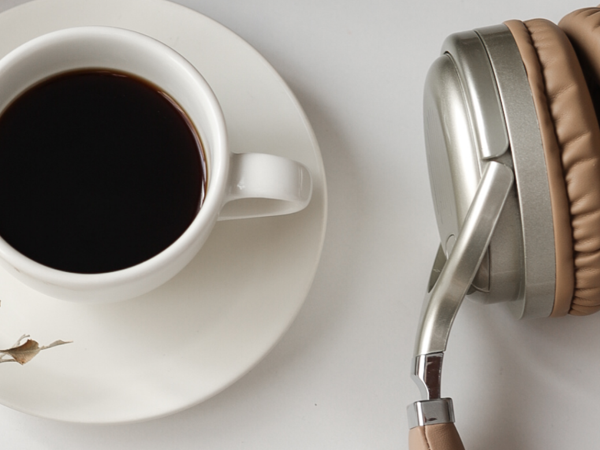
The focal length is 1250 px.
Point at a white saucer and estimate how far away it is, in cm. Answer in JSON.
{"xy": [107, 335], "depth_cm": 40.9}
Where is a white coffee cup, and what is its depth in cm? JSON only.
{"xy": [197, 104], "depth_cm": 38.6}
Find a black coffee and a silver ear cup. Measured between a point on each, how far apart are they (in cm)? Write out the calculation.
Black coffee: at (93, 172), depth ≈ 39.7 cm
Silver ear cup: at (465, 149), depth ≈ 37.6 cm
Gap across the image ≈ 11.3 cm
Depth gap = 39.7 - 37.6 = 2.1 cm
Distance = sqrt(gap across the image^2 + depth gap^2) = sqrt(11.3^2 + 2.1^2) = 11.5 cm
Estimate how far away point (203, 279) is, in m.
0.410
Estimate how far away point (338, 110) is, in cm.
44.0
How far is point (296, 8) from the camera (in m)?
0.447
